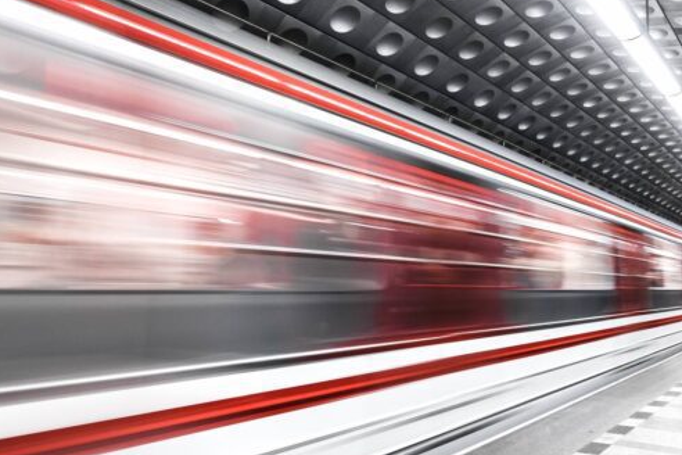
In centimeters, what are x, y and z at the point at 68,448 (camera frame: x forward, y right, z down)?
(237, -95, 81)

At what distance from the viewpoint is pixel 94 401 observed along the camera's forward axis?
96.2 inches

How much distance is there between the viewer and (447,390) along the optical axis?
14.7 ft

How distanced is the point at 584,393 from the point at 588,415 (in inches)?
48.1

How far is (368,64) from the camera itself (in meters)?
9.65

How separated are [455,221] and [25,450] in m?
3.15

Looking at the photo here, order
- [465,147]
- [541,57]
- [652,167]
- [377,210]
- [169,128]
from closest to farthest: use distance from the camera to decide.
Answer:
1. [169,128]
2. [377,210]
3. [465,147]
4. [541,57]
5. [652,167]

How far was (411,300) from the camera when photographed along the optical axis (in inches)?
159

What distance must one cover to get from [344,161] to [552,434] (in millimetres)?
3100

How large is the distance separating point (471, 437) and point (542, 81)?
8355 mm

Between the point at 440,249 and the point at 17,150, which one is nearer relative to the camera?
the point at 17,150

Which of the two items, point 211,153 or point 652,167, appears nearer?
point 211,153

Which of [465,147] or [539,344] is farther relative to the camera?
[539,344]

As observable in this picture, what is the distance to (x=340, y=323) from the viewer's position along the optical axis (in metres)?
3.53

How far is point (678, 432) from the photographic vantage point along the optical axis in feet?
15.2

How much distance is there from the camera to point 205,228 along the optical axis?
115 inches

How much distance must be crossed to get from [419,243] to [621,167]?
15705 mm

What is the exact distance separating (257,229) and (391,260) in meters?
1.11

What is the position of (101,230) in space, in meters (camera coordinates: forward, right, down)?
(2.55, -0.90, 0.01)

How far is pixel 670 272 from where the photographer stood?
10.2m

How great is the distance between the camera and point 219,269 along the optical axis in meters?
2.95

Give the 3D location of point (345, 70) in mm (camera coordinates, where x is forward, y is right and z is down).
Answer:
(9557, 181, -2531)

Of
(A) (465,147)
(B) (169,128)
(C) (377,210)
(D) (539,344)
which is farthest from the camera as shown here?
(D) (539,344)
